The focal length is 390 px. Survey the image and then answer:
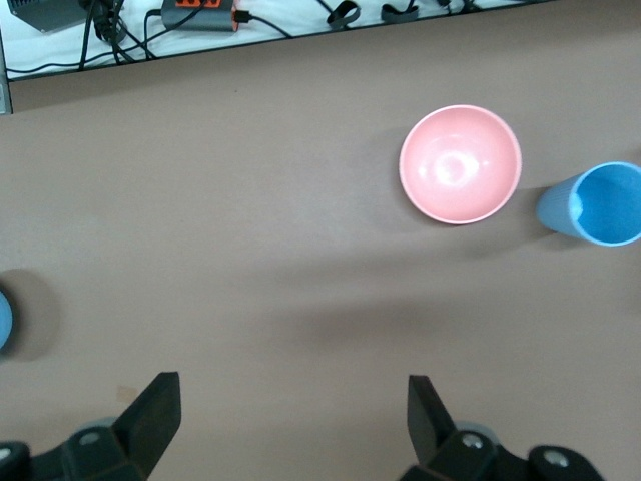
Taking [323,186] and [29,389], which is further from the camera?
[29,389]

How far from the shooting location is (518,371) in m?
0.50

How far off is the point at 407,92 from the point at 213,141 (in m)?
0.26

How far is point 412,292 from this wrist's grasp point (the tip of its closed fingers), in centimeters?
36.7

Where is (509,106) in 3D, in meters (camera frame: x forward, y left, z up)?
(0.487, -0.236, 0.171)

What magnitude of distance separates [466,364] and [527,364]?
0.08 metres

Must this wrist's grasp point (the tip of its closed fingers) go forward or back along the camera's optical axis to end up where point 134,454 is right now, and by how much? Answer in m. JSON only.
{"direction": "back", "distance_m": 0.050}

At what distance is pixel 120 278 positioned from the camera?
21.39 inches

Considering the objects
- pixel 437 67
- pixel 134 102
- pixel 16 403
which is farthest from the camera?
pixel 16 403

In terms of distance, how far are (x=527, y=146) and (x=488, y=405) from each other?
33.8 centimetres

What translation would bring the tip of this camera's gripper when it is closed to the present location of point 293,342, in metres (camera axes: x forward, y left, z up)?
(0.361, 0.029, -0.076)

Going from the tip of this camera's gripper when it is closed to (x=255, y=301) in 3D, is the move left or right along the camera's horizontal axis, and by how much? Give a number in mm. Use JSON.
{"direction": "left", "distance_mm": 80}

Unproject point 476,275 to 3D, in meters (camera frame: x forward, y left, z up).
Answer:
(0.500, -0.198, -0.043)

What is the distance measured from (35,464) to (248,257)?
0.43 metres

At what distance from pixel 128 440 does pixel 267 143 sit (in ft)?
1.47

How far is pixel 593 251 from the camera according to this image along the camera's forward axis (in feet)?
1.59

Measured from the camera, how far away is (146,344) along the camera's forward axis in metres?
0.54

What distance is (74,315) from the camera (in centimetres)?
55.2

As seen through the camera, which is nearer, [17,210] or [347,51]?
[347,51]

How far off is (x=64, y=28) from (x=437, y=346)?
671 millimetres

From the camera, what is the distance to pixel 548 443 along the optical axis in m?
0.50

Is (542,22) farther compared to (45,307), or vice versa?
(45,307)

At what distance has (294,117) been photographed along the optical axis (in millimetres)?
512

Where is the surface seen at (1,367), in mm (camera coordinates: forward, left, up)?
(566, 473, -184)

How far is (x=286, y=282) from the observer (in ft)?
1.71

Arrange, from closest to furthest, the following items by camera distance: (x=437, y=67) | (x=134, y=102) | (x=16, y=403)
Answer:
(x=437, y=67) < (x=134, y=102) < (x=16, y=403)

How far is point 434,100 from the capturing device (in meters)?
0.49
